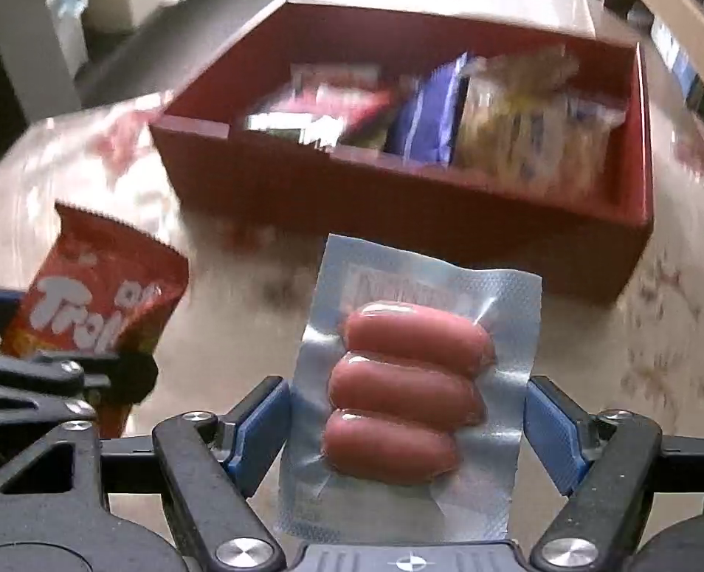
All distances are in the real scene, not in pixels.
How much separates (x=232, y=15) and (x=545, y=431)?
1291 mm

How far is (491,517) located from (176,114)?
11.39 inches

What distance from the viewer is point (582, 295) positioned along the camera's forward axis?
0.900 ft

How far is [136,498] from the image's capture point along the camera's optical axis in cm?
23.3

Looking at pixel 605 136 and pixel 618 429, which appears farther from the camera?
pixel 605 136

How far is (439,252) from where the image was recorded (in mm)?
290

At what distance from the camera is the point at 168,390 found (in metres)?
0.270

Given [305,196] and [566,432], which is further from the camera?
[305,196]

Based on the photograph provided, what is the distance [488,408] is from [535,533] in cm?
12.3

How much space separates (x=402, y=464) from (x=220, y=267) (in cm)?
21.9

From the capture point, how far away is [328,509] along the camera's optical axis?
0.412 feet

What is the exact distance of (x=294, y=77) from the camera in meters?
0.399

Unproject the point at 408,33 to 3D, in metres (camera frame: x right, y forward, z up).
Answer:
(0.039, 0.377, 0.187)

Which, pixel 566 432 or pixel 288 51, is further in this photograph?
pixel 288 51

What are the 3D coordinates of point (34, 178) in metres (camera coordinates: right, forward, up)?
(-0.258, 0.385, 0.082)

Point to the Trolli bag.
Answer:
[98,300]

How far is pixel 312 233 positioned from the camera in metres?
0.319

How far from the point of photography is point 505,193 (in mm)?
239
